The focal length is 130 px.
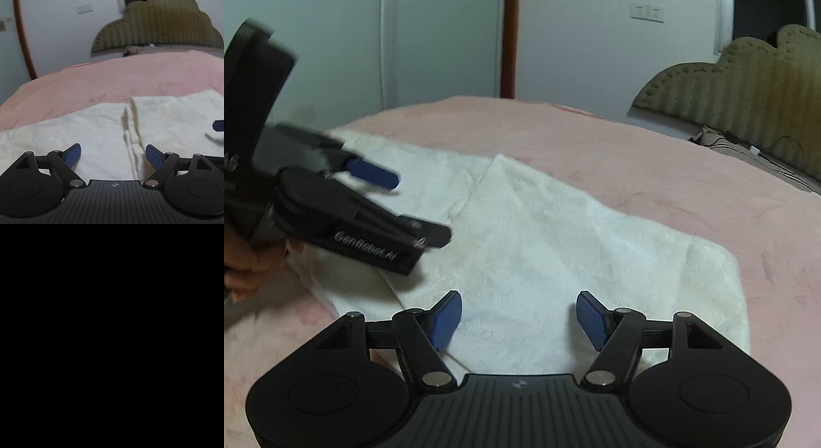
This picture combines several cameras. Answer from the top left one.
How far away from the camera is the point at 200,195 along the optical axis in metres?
0.042

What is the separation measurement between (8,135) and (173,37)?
1665 millimetres

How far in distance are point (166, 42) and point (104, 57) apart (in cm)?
73.8

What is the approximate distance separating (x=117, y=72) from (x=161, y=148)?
14.08 inches

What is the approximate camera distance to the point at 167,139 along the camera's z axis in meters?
0.172

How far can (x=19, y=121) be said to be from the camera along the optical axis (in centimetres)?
27.0

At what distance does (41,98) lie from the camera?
361 millimetres

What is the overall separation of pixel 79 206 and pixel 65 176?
2.5cm

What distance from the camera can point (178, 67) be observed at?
43.7cm

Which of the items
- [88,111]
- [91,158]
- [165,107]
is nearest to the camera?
[91,158]

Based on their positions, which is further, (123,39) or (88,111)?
(123,39)

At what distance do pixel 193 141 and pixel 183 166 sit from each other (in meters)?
0.104

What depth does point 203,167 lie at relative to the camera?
69 mm

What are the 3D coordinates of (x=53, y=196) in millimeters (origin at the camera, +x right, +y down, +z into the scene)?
(-29, 40, 48)

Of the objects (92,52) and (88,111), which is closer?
(88,111)

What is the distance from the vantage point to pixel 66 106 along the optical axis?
0.302 meters

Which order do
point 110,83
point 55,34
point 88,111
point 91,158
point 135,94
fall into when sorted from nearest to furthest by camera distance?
point 91,158
point 88,111
point 135,94
point 110,83
point 55,34

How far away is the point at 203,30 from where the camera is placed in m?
1.132

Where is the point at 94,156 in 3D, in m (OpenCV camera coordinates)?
(-0.023, 0.059, 0.161)

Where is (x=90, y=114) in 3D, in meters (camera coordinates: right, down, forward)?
(-0.037, 0.004, 0.221)

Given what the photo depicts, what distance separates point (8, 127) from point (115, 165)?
11.68 inches

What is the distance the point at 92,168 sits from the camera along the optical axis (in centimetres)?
15.2
